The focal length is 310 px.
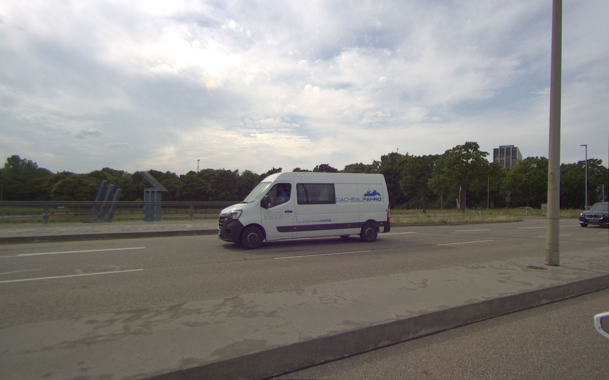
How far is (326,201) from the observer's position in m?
10.6

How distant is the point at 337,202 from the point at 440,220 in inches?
544

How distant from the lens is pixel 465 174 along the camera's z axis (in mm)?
45693

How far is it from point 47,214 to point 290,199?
42.7ft

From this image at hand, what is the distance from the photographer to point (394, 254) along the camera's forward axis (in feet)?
26.8

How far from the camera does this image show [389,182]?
468 inches

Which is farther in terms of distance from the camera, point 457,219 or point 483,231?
point 457,219

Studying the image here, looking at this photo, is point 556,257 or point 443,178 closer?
point 556,257

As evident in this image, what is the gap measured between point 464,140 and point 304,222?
45075 millimetres

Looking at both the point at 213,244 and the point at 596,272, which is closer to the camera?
the point at 596,272

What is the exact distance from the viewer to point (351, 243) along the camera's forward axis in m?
10.5

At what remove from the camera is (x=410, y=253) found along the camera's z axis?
27.3 feet

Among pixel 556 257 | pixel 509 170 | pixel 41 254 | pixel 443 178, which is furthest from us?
pixel 509 170

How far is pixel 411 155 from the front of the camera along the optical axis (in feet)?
196

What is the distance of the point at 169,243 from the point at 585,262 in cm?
1091

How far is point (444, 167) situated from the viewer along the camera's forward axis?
45.9 meters

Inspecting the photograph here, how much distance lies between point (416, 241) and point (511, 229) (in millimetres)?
8504

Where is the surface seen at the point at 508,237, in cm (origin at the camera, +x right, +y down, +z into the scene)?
(773, 167, 1200)

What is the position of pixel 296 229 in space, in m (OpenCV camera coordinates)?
(-0.34, 1.15, 10.14)

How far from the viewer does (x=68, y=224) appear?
1449cm

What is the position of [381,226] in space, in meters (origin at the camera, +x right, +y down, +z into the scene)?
(2.75, 1.23, 11.59)

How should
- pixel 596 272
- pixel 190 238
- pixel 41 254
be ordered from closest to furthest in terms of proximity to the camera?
pixel 596 272 < pixel 41 254 < pixel 190 238

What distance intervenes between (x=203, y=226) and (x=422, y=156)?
51749 mm
